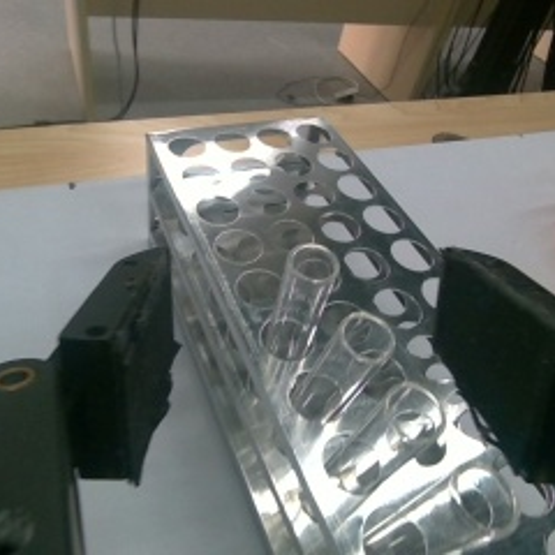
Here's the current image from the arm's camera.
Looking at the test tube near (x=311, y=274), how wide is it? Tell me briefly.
The test tube near (x=311, y=274): about 1.7 centimeters.

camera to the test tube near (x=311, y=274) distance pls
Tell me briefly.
Around 19.7 centimeters.

